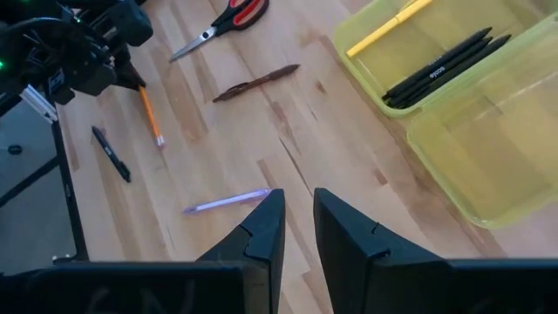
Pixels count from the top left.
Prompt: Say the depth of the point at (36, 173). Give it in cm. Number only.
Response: 177.1

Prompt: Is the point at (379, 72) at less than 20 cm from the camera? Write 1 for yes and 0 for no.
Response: 0

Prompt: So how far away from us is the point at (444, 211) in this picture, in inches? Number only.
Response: 12.1

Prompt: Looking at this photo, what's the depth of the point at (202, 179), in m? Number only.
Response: 0.414

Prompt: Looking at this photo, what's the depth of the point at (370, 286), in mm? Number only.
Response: 61

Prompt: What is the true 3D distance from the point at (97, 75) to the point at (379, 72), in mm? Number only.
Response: 371

